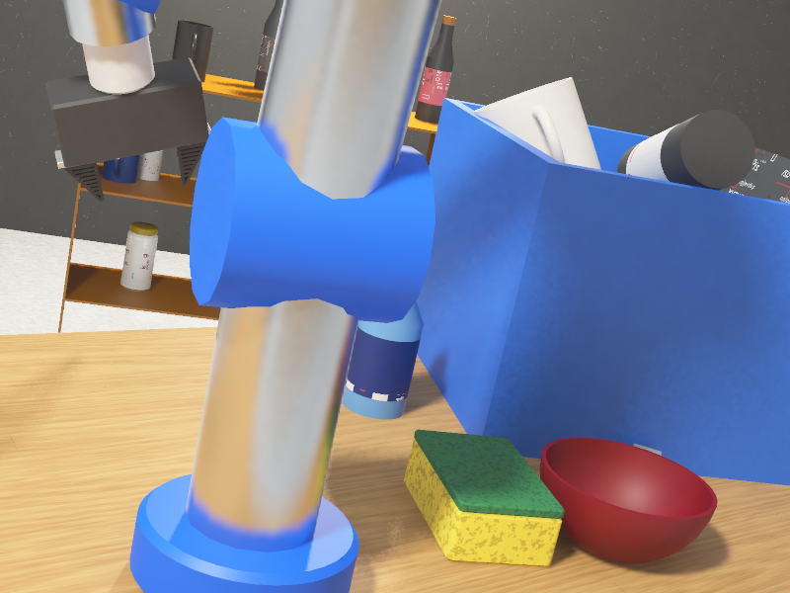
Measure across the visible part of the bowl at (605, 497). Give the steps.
Real span ≈ 10.4 cm
Endpoints: (540, 475), (703, 530)
Span in pixels = √((703 − 540)² + (530 − 475)²) = 172 px
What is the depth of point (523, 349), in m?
0.85
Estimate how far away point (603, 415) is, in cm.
88.5
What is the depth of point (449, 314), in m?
0.99
